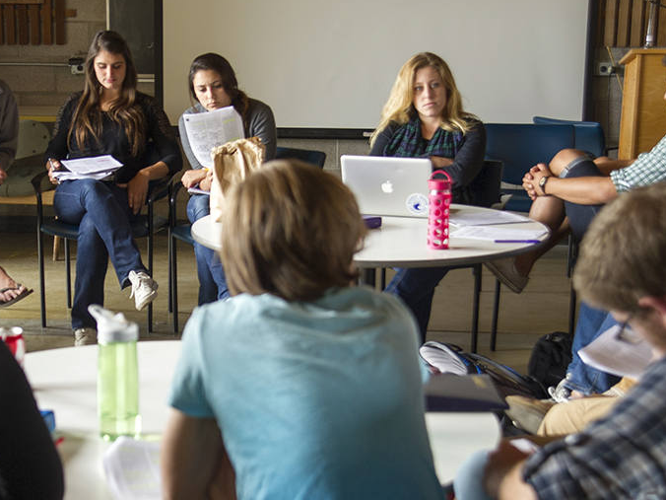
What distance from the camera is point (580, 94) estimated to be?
725 centimetres

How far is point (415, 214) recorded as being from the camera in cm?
416

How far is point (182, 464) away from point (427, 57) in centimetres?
344

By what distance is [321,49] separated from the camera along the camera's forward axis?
23.4ft

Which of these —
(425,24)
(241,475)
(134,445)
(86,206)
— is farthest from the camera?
(425,24)

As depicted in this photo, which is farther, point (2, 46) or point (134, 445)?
point (2, 46)

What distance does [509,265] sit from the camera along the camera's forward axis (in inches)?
188

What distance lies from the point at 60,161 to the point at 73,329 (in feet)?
2.53

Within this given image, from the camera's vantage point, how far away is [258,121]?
4.90m

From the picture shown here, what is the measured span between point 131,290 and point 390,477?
3.58m

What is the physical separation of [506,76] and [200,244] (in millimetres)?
3515

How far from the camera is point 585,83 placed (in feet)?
23.7

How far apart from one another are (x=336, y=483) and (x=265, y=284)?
0.33m

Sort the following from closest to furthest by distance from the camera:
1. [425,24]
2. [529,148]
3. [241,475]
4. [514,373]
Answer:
1. [241,475]
2. [514,373]
3. [529,148]
4. [425,24]

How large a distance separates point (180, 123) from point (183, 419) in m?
3.22

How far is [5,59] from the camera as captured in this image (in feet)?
23.6

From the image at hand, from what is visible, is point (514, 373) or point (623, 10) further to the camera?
point (623, 10)

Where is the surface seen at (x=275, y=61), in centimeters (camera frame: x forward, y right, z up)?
(714, -38, 122)

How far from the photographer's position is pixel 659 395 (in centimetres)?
140

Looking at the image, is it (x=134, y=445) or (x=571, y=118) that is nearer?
(x=134, y=445)

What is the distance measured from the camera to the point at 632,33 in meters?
7.24

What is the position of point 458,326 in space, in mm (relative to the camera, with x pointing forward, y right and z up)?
(5186, 589, -368)

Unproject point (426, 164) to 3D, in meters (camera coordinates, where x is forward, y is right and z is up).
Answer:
(4.02, 0.33, 0.31)
